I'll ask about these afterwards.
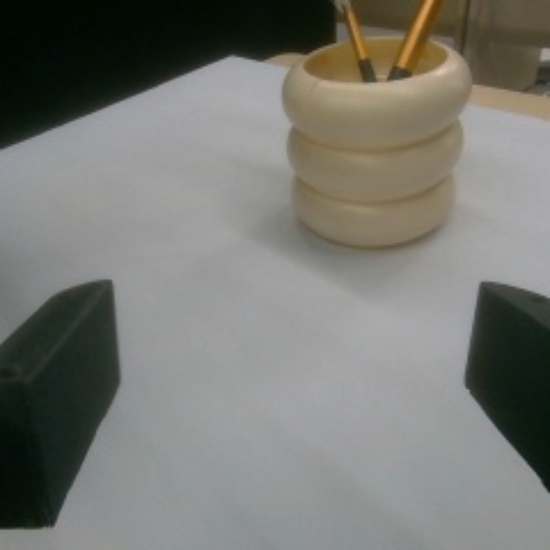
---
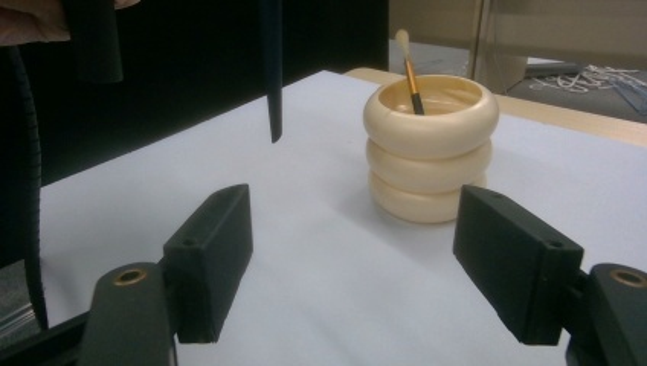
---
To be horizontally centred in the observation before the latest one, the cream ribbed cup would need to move left.
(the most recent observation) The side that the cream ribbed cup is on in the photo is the right.
